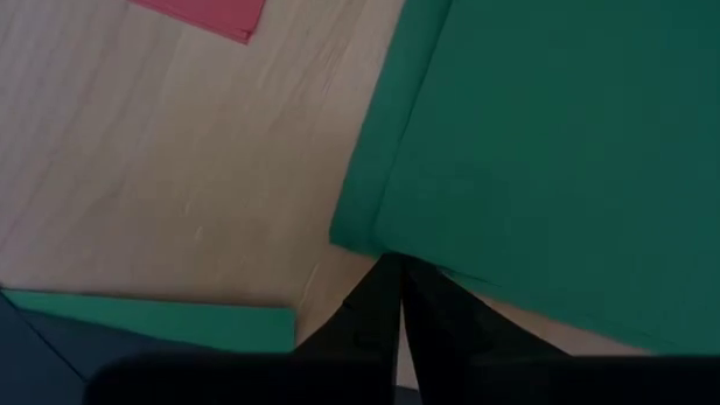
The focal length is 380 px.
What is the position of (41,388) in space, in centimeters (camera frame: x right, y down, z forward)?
(-8.9, 5.2, 10.5)

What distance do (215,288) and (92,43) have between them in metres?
0.070

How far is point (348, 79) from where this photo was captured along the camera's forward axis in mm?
99

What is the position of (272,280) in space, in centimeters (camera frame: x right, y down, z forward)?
(-2.4, 2.1, 10.4)

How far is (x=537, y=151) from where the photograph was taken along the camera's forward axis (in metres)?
0.106

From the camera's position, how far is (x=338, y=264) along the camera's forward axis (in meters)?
0.105

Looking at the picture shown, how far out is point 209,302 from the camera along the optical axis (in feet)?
0.339

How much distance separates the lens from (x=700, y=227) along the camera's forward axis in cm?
11.0

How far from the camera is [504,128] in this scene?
105 millimetres

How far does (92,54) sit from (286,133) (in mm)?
52

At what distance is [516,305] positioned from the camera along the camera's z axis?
0.362 feet

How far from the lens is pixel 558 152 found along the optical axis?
107 mm

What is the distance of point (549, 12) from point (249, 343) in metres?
0.124

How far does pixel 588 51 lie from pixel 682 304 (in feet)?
0.266

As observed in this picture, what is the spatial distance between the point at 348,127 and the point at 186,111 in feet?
0.137

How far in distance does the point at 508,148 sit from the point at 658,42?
2.03 inches

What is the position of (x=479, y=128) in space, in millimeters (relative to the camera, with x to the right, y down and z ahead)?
(33, -20, 105)

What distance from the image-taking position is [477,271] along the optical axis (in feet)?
0.358
